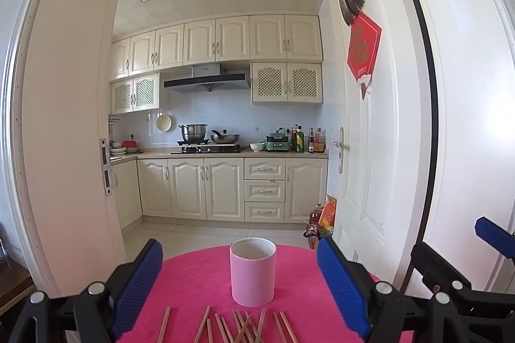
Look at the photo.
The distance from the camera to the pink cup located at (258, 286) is 36.5 cm.
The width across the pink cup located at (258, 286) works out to 7.6 cm.
